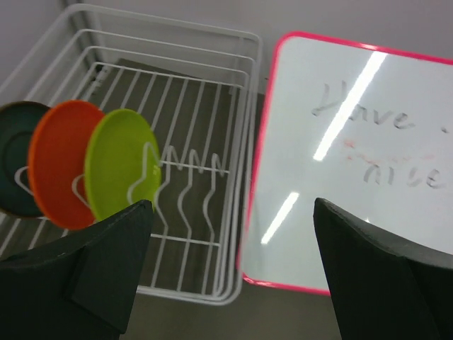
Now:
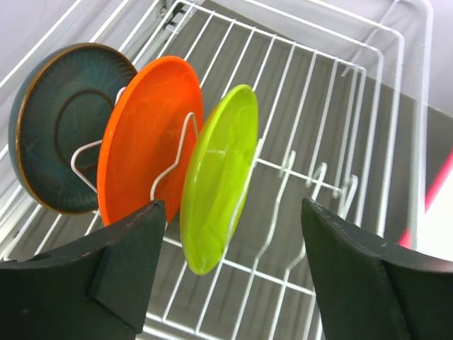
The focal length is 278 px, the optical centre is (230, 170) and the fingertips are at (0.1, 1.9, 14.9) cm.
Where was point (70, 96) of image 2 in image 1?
[10, 138]
